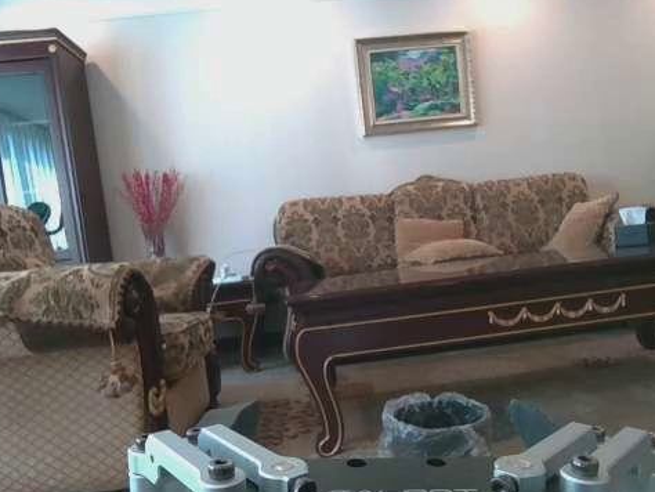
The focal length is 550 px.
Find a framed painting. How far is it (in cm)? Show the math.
Location: (416, 79)
Edges: (359, 87), (472, 78)
Apparent size = √((472 - 359)² + (87 - 78)²) = 113 px
True size ≈ 79.7 cm
Distance from the camera = focal length × true size / apparent size = 550 × 79.7 / 113 = 387.9 cm
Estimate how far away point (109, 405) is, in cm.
147.5
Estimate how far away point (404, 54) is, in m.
3.769
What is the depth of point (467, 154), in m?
3.866
